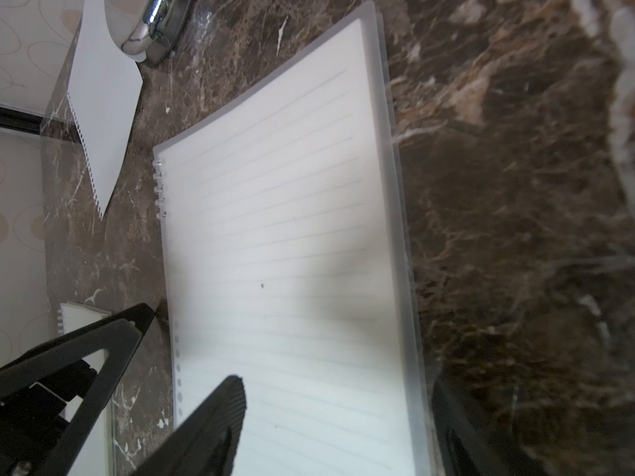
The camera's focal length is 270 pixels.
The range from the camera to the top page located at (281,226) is 5.7 in.
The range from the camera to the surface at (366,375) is 4.5 in.
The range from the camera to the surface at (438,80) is 3.7 in.
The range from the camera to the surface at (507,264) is 3.2 in.
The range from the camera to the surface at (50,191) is 21.7 in.
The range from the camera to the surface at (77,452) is 5.6 in.
